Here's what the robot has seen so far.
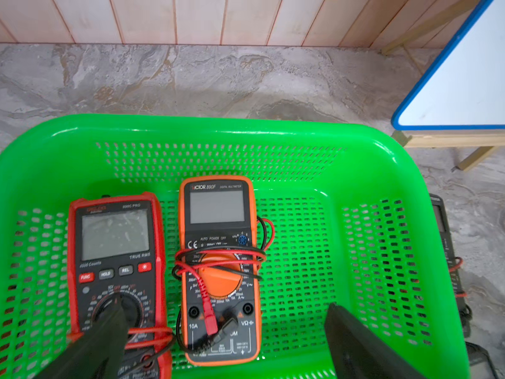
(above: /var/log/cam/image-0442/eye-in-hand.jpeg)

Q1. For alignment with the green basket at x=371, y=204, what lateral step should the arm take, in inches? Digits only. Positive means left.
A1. -6.5

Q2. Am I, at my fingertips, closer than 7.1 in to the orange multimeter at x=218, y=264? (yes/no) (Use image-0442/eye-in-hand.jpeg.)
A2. Yes

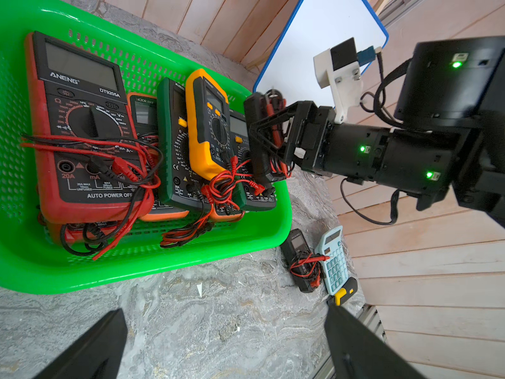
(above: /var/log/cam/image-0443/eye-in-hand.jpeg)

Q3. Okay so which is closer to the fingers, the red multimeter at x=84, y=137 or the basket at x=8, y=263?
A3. basket

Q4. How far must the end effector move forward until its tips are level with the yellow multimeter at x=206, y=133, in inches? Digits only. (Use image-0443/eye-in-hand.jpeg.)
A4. 7.7

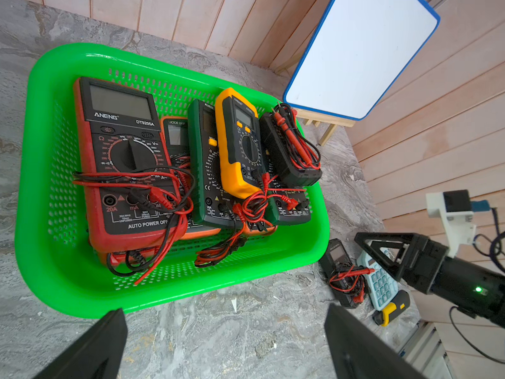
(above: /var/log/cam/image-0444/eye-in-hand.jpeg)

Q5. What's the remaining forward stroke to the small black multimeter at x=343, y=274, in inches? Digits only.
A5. 9.2

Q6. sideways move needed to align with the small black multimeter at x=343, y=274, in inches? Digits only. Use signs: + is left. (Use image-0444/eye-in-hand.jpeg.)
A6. -8.8

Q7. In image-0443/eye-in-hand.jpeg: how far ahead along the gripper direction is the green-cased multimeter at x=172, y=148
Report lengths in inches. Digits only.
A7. 7.6

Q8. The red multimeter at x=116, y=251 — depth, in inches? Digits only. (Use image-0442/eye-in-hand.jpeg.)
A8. 7.3

